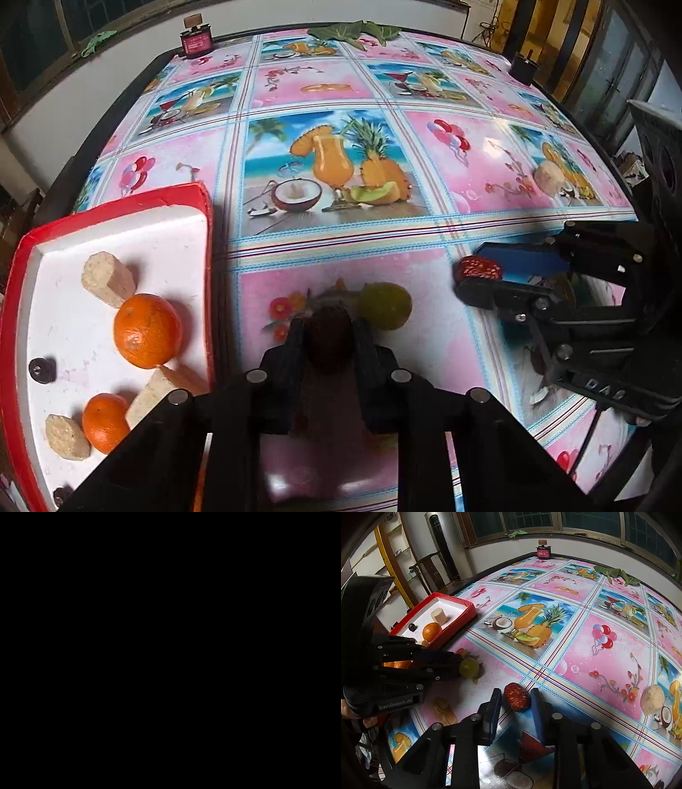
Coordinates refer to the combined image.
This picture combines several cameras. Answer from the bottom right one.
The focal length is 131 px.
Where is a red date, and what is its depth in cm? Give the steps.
Location: (517, 699)
Edge pixels: (507, 702), (526, 691)
Size in pixels = sqrt((526 - 507)^2 + (702 - 691)^2) = 22 px
Actual size ≈ 2.0 cm
Distance = focal length * actual size / size in pixels = 131 * 2.0 / 22 = 11.9 cm
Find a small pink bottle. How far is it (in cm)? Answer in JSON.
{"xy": [543, 552], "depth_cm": 38.6}
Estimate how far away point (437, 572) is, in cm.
114.2
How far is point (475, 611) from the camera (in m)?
0.213
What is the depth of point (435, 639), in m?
0.168
